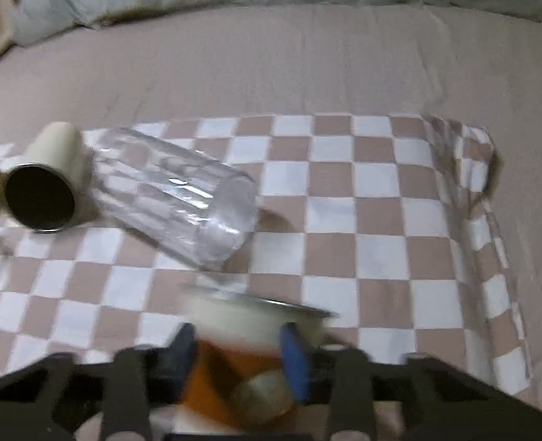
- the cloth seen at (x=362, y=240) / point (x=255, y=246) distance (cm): 8.4
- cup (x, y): (x=249, y=332)
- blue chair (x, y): Blue chair not visible
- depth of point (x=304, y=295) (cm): 27.3
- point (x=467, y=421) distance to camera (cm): 5.8
